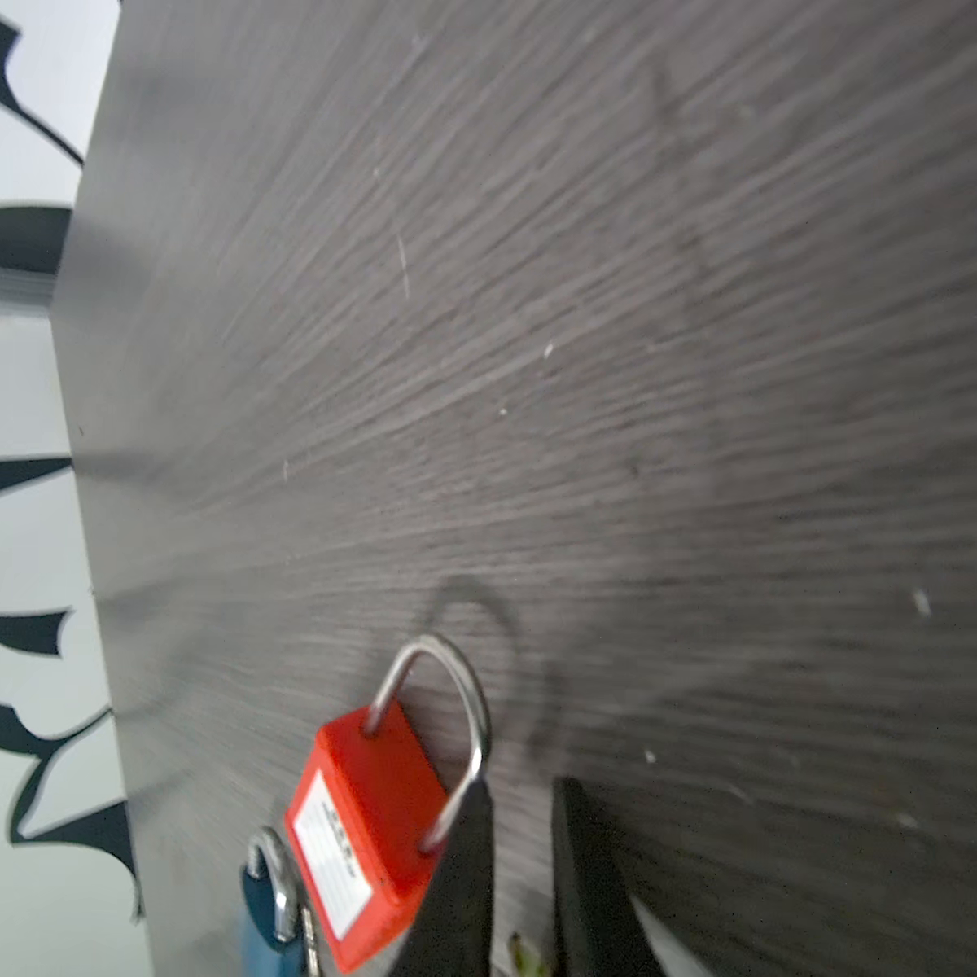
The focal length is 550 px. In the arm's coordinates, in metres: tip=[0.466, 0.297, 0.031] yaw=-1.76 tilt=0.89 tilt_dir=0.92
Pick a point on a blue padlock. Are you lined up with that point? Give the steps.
Blue padlock: at (275, 921)
Spot straight below the gripper: (556, 783)
Error right in the picture ≈ -0.128 m
Error up in the picture ≈ -0.104 m
Picture right, in the arm's axes = (cos(yaw), sin(yaw)) = (cos(-1.76), sin(-1.76)) = (-0.188, -0.982)
Picture up, in the arm's axes = (-sin(yaw), cos(yaw)) = (0.982, -0.188)
Move = error right × picture right + error up × picture up = -0.128 × (-0.188, -0.982) + (-0.104) × (0.982, -0.188) = (-0.078, 0.145) m
New position = tip + move = (0.466, 0.297) + (-0.078, 0.145) = (0.388, 0.442) m
Distance to move = √((-0.078)² + 0.145²) = 0.165 m
Lined up (within 0.02 m)? 0.165 ≥ 0.02, so no
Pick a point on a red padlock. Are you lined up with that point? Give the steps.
Red padlock: at (373, 812)
Spot straight below the gripper: (556, 783)
Error right in the picture ≈ -0.035 m
Error up in the picture ≈ -0.014 m
Picture right, in the arm's axes = (cos(yaw), sin(yaw)) = (cos(-1.76), sin(-1.76)) = (-0.188, -0.982)
Picture up, in the arm's axes = (-sin(yaw), cos(yaw)) = (0.982, -0.188)
Move = error right × picture right + error up × picture up = -0.035 × (-0.188, -0.982) + (-0.014) × (0.982, -0.188) = (-0.007, 0.037) m
New position = tip + move = (0.466, 0.297) + (-0.007, 0.037) = (0.459, 0.334) m
Distance to move = √((-0.007)² + 0.037²) = 0.038 m
Lined up (within 0.02 m)? 0.038 ≥ 0.02, so no
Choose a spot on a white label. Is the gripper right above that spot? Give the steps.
White label: at (345, 893)
Spot straight below the gripper: (556, 783)
Error right in the picture ≈ -0.045 m
Error up in the picture ≈ -0.036 m
Picture right, in the arm's axes = (cos(yaw), sin(yaw)) = (cos(-1.76), sin(-1.76)) = (-0.188, -0.982)
Picture up, in the arm's axes = (-sin(yaw), cos(yaw)) = (0.982, -0.188)
Move = error right × picture right + error up × picture up = -0.045 × (-0.188, -0.982) + (-0.036) × (0.982, -0.188) = (-0.027, 0.051) m
New position = tip + move = (0.466, 0.297) + (-0.027, 0.051) = (0.439, 0.348) m
Distance to move = √((-0.027)² + 0.051²) = 0.058 m
Lined up (within 0.02 m)? 0.058 ≥ 0.02, so no
